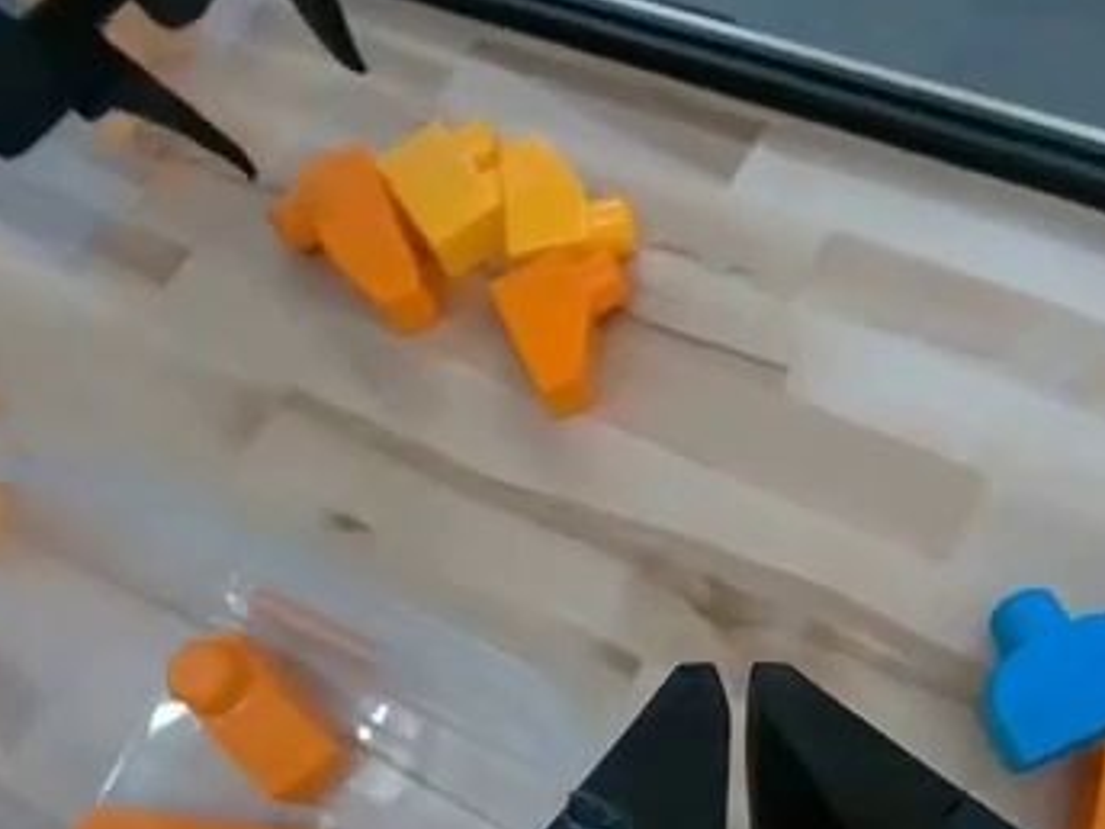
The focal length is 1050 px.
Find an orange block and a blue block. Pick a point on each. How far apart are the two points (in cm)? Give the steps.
Orange block: pixel (226, 679), depth ≈ 40.7 cm
Blue block: pixel (1084, 669), depth ≈ 37.6 cm
Offset across the image ≈ 32.2 cm
Depth offset = 40.7 − 37.6 = 3.1 cm
Total distance = √(offset across the image² + depth offset²) = √(32.2² + 3.1²) = 32.3 cm
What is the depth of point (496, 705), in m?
0.439
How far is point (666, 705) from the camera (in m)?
0.091
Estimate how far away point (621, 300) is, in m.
0.491
